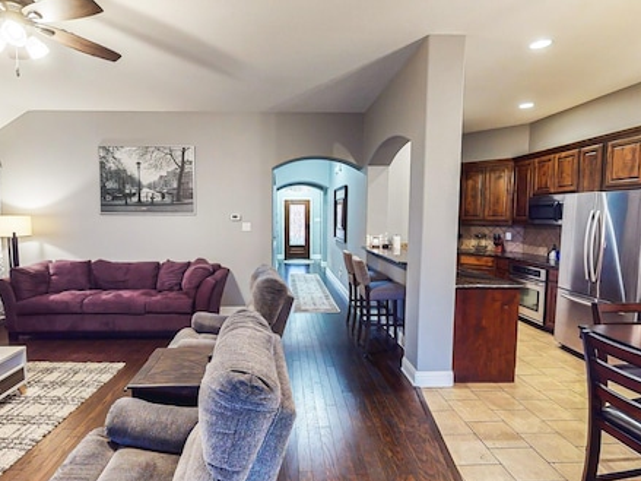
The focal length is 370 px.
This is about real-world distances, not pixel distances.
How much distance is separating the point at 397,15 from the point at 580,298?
331cm

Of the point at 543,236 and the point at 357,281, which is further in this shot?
the point at 543,236

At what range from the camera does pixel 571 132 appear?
5166 millimetres

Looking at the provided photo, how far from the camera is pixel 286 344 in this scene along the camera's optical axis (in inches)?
165

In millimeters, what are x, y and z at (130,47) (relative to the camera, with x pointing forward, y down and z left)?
(3105, -1674, 1659)

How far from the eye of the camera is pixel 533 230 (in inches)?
226

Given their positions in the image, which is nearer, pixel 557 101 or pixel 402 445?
pixel 402 445

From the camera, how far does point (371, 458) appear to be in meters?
2.30

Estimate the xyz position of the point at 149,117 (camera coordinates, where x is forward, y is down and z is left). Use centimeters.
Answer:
(504, -172, 241)

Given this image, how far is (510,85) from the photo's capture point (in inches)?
169

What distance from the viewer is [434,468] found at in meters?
2.24

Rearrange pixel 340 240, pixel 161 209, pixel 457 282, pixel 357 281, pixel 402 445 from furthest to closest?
1. pixel 340 240
2. pixel 161 209
3. pixel 357 281
4. pixel 457 282
5. pixel 402 445

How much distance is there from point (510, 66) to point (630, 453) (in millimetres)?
3273

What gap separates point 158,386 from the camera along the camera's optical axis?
1764 millimetres

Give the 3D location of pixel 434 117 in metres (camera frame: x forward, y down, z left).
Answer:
(3.11, -1.00, -0.91)

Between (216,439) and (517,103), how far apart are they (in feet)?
17.5

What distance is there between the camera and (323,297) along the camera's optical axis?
6.51 metres

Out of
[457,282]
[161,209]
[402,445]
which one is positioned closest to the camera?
[402,445]

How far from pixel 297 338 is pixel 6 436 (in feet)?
8.98

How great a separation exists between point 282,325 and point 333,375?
39.0 inches

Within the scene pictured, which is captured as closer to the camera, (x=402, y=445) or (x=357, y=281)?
(x=402, y=445)

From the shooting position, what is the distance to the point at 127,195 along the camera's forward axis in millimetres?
5066

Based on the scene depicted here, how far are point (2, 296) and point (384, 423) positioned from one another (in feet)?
14.0
